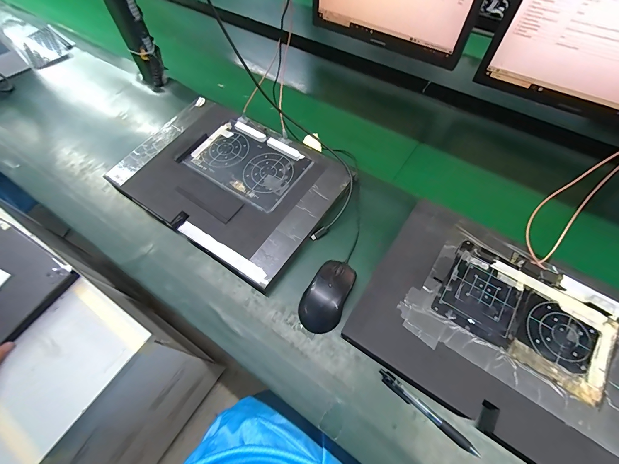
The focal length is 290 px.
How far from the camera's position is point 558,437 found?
0.336 m

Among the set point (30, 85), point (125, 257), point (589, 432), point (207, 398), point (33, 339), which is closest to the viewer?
point (589, 432)

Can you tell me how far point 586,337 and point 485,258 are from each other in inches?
5.85

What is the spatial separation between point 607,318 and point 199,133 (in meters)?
0.696

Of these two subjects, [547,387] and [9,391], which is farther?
[9,391]

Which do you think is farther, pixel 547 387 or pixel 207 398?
pixel 207 398

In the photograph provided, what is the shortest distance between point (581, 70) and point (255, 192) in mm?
607

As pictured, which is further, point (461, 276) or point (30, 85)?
point (30, 85)

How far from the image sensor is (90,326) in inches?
21.36

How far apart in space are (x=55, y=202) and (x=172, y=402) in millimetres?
559

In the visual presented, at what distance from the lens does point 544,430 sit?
33.9 centimetres

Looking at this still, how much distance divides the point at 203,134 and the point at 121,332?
1.308 feet

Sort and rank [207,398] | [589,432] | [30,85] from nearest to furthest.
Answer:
1. [589,432]
2. [30,85]
3. [207,398]

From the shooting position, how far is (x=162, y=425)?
767 mm

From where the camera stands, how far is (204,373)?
0.835 meters

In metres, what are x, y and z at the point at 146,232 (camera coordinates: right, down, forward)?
(-0.281, 0.000, 0.502)

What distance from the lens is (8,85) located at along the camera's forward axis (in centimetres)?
67.2

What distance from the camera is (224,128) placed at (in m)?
0.566

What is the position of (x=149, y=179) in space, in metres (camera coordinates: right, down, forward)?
(-0.283, -0.093, 0.517)

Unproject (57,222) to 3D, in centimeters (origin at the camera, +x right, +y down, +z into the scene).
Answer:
(-102.5, -3.8, 118.4)

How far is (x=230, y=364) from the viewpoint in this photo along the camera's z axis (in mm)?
993

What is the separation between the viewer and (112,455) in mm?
632

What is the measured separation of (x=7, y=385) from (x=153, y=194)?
1.309 feet
